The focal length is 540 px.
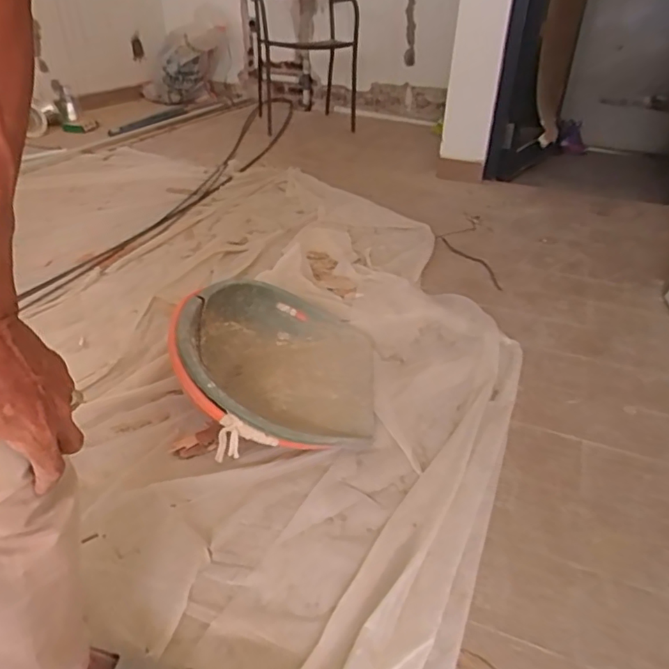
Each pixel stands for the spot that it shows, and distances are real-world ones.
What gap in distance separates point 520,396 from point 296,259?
0.681 m

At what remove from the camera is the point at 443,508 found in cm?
88.5

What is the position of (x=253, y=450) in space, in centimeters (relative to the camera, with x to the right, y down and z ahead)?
(-14.4, 20.6, 95.6)

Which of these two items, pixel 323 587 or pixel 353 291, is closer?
pixel 323 587

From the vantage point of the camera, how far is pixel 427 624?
733 millimetres

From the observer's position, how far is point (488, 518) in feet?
2.920

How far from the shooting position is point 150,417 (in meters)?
1.056

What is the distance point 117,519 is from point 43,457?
52.5cm

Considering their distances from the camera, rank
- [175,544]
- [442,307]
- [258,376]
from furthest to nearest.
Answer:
1. [442,307]
2. [258,376]
3. [175,544]

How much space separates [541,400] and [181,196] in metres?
1.561

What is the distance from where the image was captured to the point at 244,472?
0.921 metres

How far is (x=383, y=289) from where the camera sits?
1.449m

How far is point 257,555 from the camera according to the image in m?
0.810

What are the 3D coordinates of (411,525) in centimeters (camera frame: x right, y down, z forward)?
(12.2, 30.2, 85.3)

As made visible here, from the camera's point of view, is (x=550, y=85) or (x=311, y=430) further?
(x=550, y=85)

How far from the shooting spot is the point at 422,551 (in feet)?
2.693

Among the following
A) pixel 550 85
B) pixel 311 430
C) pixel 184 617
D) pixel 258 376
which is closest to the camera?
pixel 184 617

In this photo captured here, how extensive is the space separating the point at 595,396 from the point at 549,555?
1.450 feet

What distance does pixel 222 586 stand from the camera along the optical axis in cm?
76.8

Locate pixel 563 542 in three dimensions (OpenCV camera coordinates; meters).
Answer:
(0.363, 0.330, 0.856)

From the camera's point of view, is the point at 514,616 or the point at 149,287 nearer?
the point at 514,616

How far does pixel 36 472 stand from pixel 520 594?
2.201ft

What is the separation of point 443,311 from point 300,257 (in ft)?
1.364
